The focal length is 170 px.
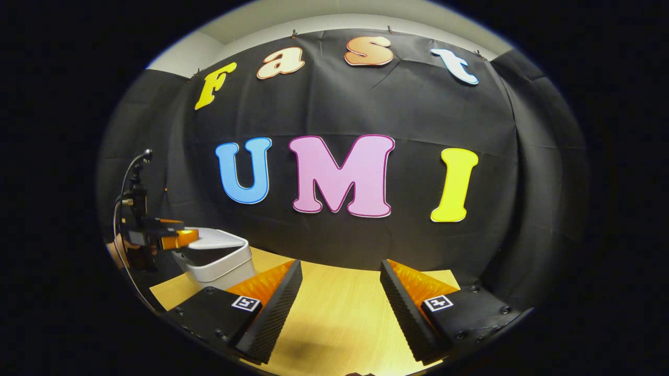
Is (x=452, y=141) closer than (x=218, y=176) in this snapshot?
Yes

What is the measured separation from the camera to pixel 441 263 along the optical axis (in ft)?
1.833

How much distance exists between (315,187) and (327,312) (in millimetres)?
477

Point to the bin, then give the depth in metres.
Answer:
(219, 266), 0.261 metres

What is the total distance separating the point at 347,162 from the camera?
0.502 meters

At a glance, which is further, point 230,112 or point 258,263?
point 258,263

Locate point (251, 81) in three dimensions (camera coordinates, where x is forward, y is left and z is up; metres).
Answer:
(0.485, 0.377, 0.555)

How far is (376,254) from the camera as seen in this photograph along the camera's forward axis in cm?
60.2

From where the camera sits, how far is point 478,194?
0.444m

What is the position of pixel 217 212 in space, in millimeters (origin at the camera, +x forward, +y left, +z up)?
(704, 633, -113)

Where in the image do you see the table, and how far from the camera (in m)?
[334, 313], 0.388 m

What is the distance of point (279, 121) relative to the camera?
1.696 ft

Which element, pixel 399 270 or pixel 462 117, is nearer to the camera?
pixel 399 270

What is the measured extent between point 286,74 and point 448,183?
0.748m

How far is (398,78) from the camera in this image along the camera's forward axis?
1.312 feet

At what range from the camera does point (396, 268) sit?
0.120m

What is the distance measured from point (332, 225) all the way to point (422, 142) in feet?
1.463

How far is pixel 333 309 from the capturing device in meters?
0.409

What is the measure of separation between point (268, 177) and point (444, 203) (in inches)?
25.44
